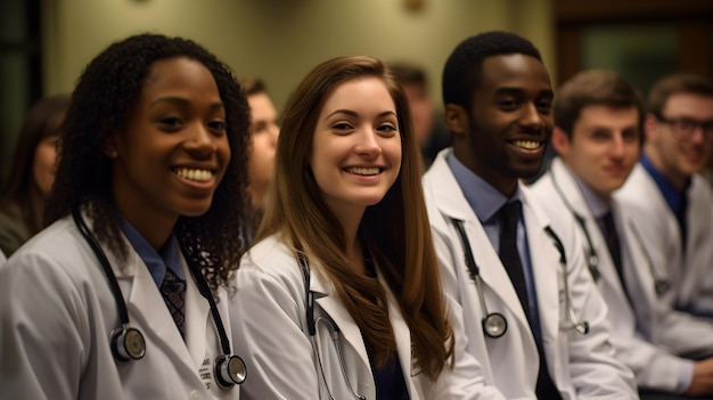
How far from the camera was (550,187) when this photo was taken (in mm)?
3086

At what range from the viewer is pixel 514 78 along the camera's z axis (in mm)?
2447

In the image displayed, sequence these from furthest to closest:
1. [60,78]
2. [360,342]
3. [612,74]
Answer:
[60,78] → [612,74] → [360,342]

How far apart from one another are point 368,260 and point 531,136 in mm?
563

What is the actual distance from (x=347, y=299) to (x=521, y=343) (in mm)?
566

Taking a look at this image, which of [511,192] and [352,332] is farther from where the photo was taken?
[511,192]

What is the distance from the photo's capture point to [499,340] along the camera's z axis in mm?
2381

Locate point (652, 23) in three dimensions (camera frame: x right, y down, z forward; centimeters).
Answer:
(211, -126, 665)

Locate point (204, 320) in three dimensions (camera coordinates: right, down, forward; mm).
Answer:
(-307, 243, 1878)

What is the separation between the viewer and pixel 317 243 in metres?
2.11

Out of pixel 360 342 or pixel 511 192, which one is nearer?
pixel 360 342

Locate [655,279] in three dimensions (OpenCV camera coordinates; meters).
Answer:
(1.07, 0.29, 3.34)

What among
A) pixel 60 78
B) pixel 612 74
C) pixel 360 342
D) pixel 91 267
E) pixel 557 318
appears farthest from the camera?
pixel 60 78

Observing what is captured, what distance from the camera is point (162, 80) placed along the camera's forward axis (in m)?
1.77

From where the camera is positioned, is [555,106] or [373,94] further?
[555,106]

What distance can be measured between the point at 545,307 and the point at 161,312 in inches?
44.2

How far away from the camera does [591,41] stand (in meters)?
6.75

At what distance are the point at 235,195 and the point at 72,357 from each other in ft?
1.73

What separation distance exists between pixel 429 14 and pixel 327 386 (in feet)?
16.7

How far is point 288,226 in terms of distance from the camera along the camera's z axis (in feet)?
6.97

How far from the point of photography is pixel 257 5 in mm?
6301

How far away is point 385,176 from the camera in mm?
2141

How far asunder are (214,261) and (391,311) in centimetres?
45
